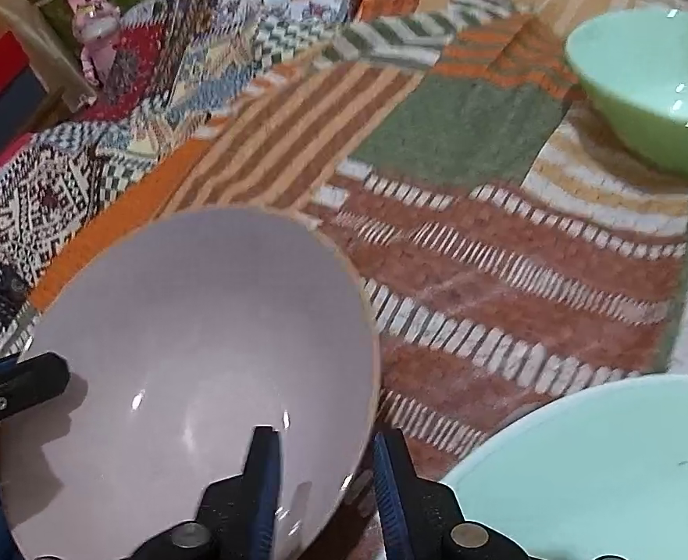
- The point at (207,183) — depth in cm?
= 30.2
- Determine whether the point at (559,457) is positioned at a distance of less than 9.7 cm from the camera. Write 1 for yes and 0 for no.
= 0
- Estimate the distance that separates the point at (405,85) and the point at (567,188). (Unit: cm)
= 14.7
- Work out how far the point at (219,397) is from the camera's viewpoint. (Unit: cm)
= 18.6
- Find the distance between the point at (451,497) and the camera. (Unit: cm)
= 8.8
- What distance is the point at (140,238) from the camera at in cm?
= 19.4
